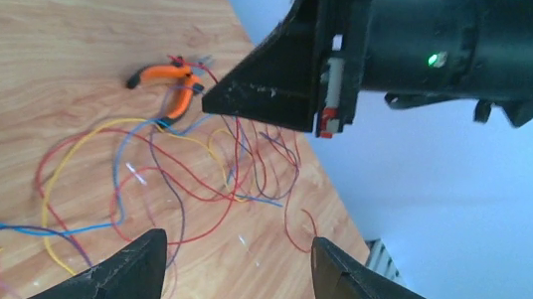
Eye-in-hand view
The camera depth at the pliers is 43.6 centimeters.
To center on the pliers, the arm must translate left.
